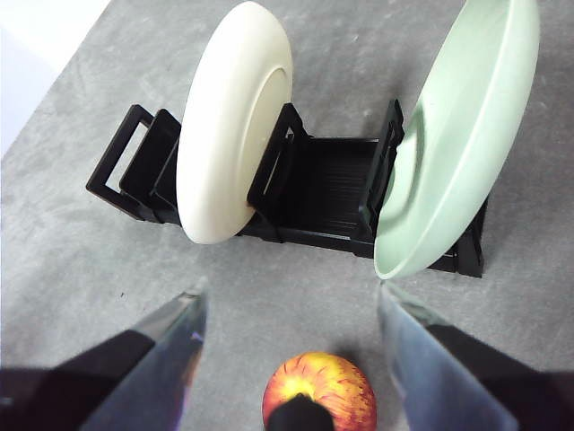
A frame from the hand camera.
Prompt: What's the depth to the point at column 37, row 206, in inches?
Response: ~24.6 inches

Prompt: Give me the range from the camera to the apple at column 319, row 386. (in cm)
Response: ~25.4 centimetres

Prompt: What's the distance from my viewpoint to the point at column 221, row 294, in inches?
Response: ~15.6 inches

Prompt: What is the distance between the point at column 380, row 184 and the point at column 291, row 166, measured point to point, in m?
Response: ~0.107 metres

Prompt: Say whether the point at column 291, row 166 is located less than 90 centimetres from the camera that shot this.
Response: Yes

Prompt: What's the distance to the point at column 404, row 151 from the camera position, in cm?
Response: ~35.8 centimetres

